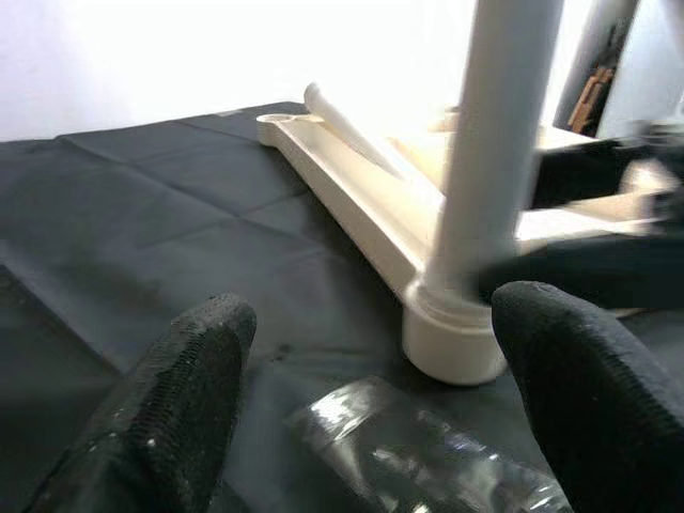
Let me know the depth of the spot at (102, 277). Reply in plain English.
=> Somewhere near 0.297 m.
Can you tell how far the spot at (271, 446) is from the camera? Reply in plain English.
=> I'd estimate 0.183 m.
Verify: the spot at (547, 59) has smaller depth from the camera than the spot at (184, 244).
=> yes
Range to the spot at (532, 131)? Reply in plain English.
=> I'd say 0.178 m.
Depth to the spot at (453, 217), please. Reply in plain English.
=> 0.201 m from the camera.
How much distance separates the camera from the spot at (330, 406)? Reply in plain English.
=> 0.202 m or so.
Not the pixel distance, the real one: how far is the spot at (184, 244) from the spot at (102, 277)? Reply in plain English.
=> ~0.066 m
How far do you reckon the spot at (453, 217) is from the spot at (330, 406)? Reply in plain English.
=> About 0.104 m, straight-line.
